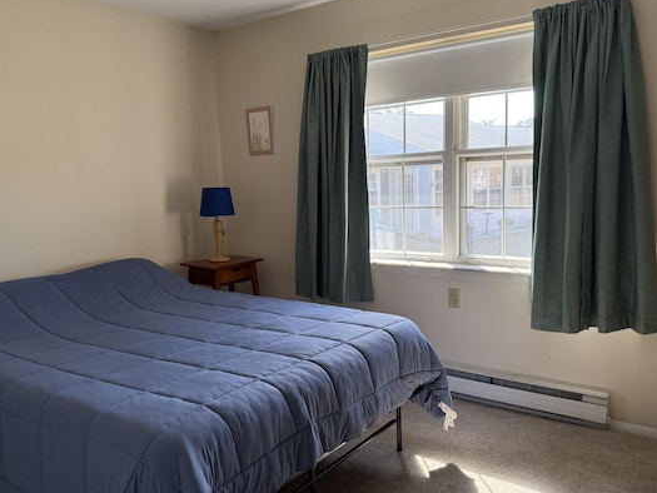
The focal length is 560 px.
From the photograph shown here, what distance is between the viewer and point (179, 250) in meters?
4.00

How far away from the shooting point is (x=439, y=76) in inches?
128

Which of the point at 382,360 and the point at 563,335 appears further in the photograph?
the point at 563,335

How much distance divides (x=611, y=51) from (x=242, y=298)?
223 centimetres

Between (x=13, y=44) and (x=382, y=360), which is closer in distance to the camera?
(x=382, y=360)

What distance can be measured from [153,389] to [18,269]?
173 centimetres

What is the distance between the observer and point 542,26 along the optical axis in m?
2.78

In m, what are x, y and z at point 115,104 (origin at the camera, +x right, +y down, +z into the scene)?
(-1.35, -0.90, 3.56)

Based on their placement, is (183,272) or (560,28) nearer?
(560,28)

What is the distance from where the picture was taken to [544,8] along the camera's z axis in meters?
2.81

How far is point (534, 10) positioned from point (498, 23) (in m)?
0.20

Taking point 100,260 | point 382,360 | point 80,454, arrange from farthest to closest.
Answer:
point 100,260 → point 382,360 → point 80,454

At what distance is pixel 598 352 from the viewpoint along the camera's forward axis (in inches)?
113

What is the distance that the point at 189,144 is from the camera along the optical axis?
13.2 ft

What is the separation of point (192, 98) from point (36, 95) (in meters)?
1.13

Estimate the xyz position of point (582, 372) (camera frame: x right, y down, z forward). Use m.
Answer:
(1.32, 0.65, 2.93)

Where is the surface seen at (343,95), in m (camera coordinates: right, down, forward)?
(0.09, -0.92, 3.47)

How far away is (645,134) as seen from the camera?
259 cm

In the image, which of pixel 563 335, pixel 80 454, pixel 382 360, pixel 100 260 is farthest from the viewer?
pixel 100 260

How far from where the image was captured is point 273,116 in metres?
3.93

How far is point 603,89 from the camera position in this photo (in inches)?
104

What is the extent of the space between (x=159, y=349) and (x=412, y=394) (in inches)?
44.9

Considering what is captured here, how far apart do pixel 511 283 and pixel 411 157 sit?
0.97 meters
